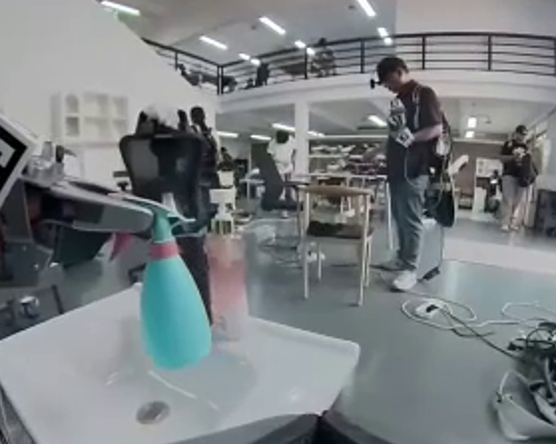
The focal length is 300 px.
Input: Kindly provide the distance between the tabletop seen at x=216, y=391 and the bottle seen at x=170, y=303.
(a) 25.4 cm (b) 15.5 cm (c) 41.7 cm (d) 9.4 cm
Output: (a)
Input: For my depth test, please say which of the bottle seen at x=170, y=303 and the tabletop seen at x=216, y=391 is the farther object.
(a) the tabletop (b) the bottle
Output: (a)
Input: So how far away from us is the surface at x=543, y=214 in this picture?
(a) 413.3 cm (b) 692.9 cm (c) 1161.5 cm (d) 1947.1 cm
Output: (a)
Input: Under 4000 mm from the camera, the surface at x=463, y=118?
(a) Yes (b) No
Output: (b)
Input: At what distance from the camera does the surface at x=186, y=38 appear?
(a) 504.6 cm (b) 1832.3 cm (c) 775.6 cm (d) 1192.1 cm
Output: (c)
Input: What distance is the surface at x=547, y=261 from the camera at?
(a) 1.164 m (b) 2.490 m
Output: (b)
